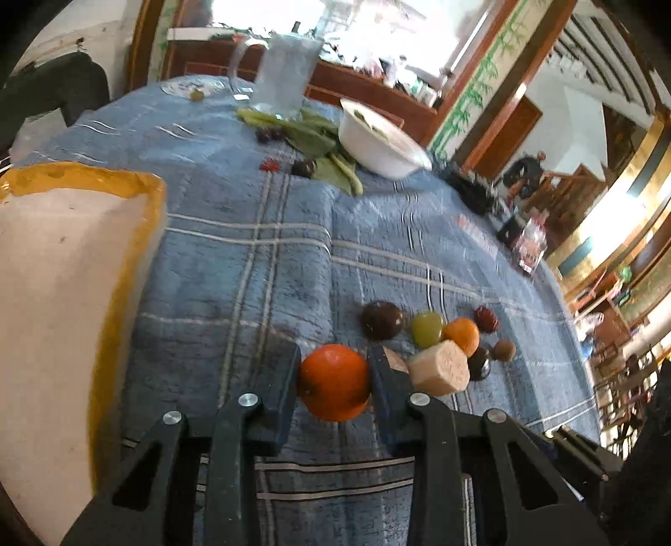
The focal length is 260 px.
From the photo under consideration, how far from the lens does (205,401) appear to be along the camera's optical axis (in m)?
0.10

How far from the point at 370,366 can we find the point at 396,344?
0.07m

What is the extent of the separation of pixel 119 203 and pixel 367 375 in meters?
0.19

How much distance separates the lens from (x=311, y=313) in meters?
0.15

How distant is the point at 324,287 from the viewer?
16.3cm

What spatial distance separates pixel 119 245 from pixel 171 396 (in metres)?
0.10

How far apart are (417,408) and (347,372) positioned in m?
0.04

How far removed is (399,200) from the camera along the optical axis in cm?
28.8

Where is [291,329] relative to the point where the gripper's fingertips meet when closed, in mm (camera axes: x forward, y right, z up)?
(4, -22, 10)

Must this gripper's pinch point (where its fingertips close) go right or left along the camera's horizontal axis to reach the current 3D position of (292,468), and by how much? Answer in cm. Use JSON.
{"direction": "left", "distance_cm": 1.8}

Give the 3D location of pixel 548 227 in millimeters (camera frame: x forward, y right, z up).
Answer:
(2324, 2663, 696)

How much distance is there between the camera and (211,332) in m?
0.12

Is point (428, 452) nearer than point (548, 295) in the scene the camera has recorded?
Yes

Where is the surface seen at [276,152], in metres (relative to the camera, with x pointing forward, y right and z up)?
(0.262, -0.066, 0.148)

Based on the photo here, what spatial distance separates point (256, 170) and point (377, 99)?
865mm

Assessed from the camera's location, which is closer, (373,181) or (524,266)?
(373,181)

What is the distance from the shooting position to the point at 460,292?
234 millimetres

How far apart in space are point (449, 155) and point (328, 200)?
1.20 m

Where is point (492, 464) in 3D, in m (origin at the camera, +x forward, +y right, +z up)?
(0.049, 0.045, -0.051)

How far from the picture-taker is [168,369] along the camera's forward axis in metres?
0.10

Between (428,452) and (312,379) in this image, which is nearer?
(428,452)

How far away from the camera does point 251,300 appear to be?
13.6cm

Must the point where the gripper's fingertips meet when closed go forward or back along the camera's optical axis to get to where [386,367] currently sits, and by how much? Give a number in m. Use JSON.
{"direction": "back", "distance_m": 0.030}

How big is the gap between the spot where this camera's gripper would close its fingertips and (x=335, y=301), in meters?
0.04

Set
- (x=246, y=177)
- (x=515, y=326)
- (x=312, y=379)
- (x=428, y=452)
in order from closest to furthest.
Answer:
1. (x=428, y=452)
2. (x=312, y=379)
3. (x=246, y=177)
4. (x=515, y=326)

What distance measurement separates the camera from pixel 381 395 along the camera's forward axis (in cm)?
8.4

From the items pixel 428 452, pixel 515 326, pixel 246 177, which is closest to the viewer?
pixel 428 452
